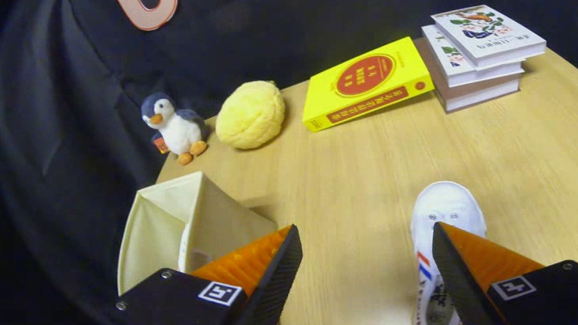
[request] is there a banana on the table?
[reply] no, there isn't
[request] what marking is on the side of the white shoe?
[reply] red and blue stripes
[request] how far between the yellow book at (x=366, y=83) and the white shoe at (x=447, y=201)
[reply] 29.8 centimeters.
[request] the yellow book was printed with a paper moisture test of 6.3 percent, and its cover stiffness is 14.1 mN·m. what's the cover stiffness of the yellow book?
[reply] 14.1 mN·m
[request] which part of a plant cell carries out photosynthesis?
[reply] the chloroplast
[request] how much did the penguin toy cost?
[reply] can't tell from the photo
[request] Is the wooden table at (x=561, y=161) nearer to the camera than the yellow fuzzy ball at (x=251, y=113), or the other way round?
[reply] The wooden table.
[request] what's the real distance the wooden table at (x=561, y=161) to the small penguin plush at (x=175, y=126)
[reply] 81.3 centimeters.
